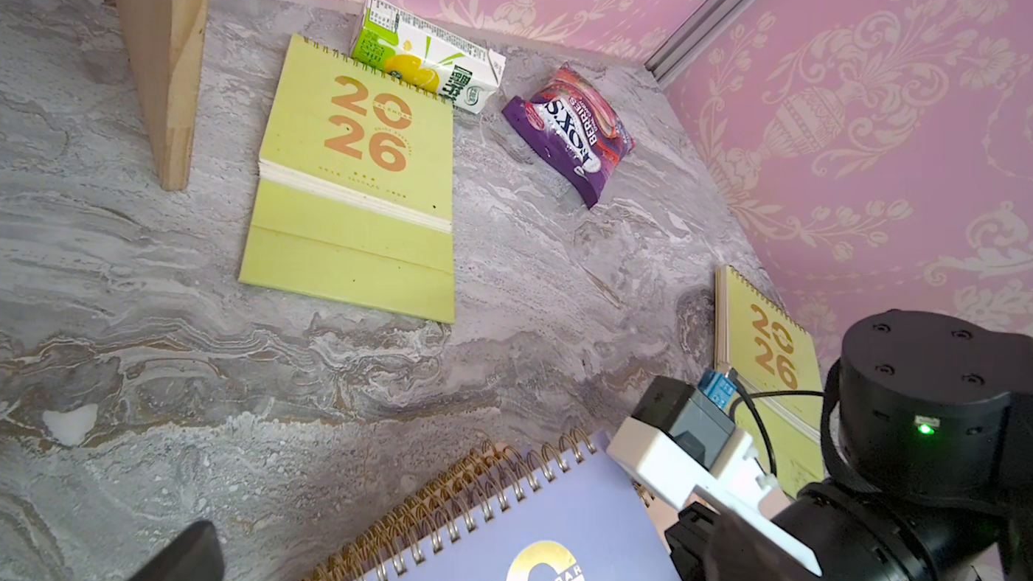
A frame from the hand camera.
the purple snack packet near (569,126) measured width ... 4.3 in.
